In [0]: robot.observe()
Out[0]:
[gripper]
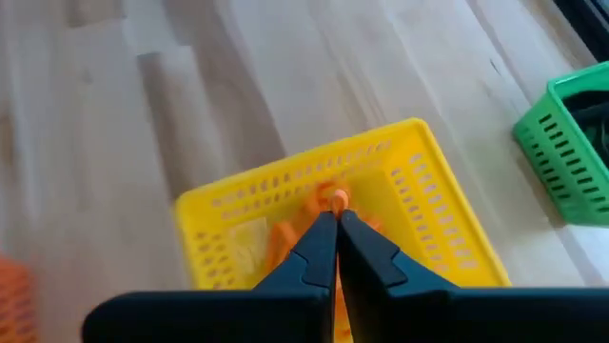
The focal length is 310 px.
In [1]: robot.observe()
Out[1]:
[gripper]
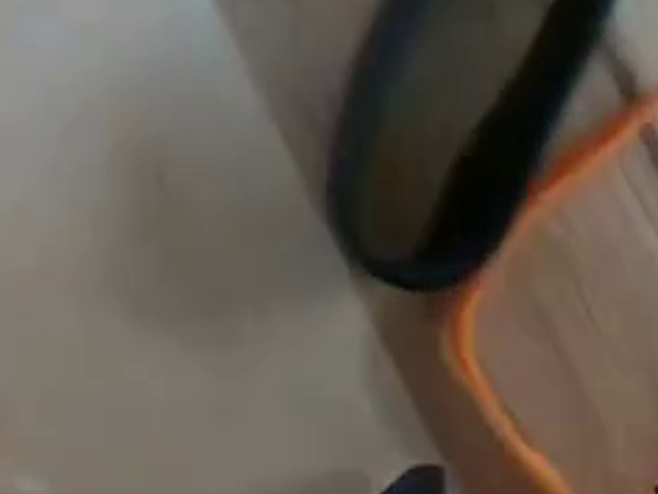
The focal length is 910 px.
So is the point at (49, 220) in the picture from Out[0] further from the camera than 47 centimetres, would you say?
no
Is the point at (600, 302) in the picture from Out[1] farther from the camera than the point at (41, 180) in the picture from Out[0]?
no
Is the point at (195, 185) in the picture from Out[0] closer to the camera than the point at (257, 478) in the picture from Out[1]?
no
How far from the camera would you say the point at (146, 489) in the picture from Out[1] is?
11.4 centimetres
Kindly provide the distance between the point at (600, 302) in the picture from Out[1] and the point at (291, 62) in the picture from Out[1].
4.8 centimetres
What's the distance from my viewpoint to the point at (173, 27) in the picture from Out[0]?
25.8 centimetres
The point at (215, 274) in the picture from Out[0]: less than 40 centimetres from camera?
yes
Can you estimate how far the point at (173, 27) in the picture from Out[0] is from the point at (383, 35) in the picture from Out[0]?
18.2 centimetres
